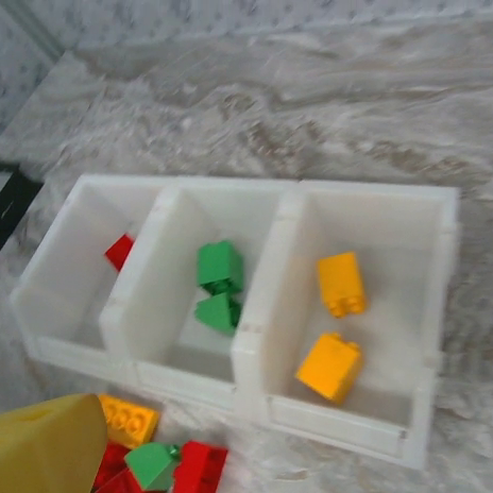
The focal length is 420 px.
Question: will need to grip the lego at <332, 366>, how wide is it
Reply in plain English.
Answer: Close to 0.038 m.

